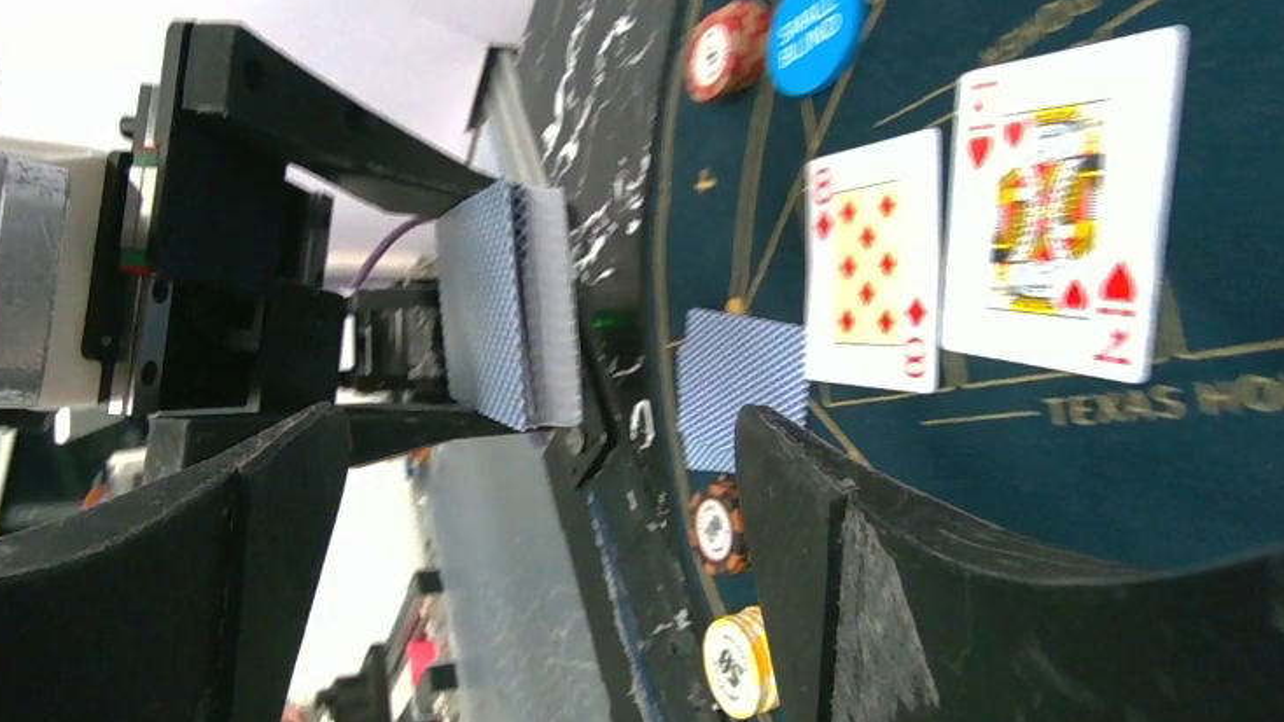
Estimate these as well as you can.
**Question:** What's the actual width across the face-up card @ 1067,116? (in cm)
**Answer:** Side to side, the width of the face-up card @ 1067,116 is about 6.2 cm.

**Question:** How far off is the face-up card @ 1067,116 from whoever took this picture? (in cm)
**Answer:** From the lens, the face-up card @ 1067,116 is about 20.5 cm away.

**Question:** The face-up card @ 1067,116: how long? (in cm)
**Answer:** Tip to tip, the face-up card @ 1067,116 measures about 8.7 cm.

